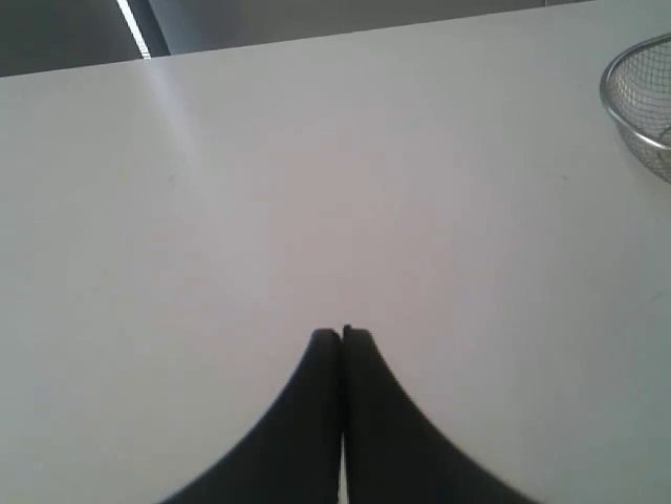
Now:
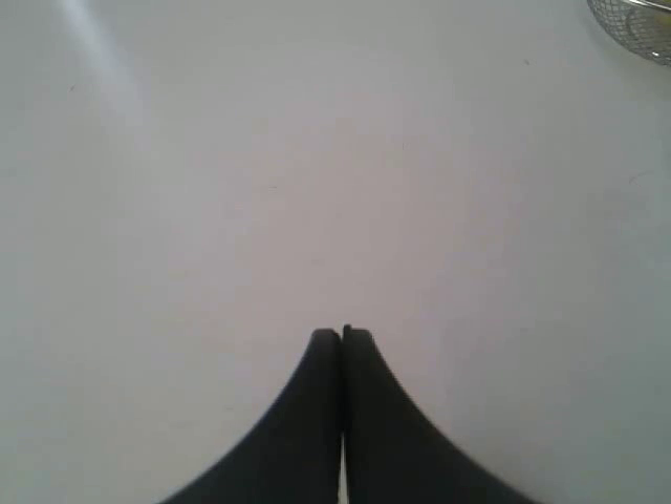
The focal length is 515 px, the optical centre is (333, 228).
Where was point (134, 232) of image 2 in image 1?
[222, 317]
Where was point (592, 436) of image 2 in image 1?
out of view
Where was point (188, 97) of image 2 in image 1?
[265, 193]
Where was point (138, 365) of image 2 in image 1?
[227, 439]
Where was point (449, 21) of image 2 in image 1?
[493, 132]
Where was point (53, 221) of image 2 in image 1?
[156, 303]
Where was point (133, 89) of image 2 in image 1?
[219, 184]
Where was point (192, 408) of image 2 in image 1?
hidden
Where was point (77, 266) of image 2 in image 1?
[175, 345]
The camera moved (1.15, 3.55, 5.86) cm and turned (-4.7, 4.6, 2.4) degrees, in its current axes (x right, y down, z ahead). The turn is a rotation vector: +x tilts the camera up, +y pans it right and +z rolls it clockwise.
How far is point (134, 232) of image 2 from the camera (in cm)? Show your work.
Same point in image 1: (222, 317)
Lens distortion: small
With the camera's turn undone = (222, 317) rotated by (4.7, -4.6, -2.4) degrees = (182, 281)
Parallax in y = 281 - 232 = 49 px
Pixels from centre = 281 - 228 = 53 px
Depth = (focal length × move down - pixels from centre × move ahead) / parallax = (515 × 3.55 - 53 × 5.86) / 49 = (1828.25 - 310.58) / 49 = 1517.67 / 49 = 31.0 cm
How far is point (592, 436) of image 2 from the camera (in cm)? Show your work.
Same point in image 1: out of view, so can't triangulate
Estimated depth ≈ 20.3 cm
